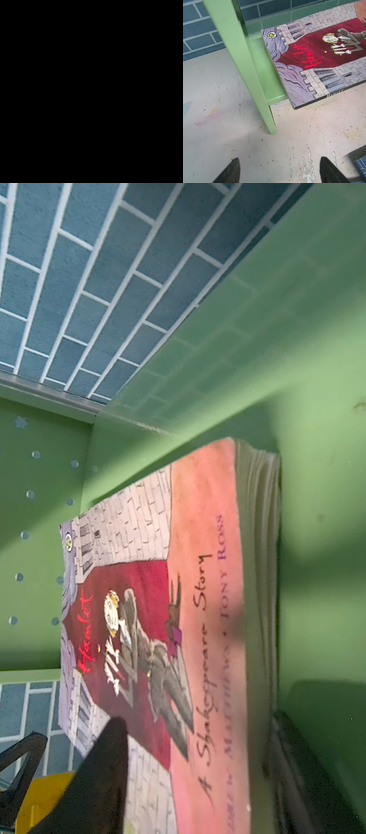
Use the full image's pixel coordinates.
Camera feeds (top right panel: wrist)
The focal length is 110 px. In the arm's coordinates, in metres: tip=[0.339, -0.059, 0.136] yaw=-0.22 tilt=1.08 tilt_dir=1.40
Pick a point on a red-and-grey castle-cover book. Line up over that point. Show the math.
Red-and-grey castle-cover book: pixel (330, 49)
Where the gripper would land: (284, 173)
Offset right in the picture: about 0.073 m
Offset up in the picture: about 0.127 m
Picture right, in the arm's axes = (cos(yaw), sin(yaw)) = (cos(-0.22), sin(-0.22)) = (0.976, -0.218)
Picture up, in the arm's axes = (-sin(yaw), cos(yaw)) = (0.218, 0.976)
Move = offset right * picture right + offset up * picture up = 0.073 * (0.976, -0.218) + 0.127 * (0.218, 0.976) = (0.099, 0.108) m
Target = tip + move = (0.339, -0.059) + (0.099, 0.108) = (0.438, 0.049) m
Length of the move = sqrt(0.099^2 + 0.108^2) = 0.147 m
Lined up to begin with (within 0.02 m)? 0.147 >= 0.02, so no
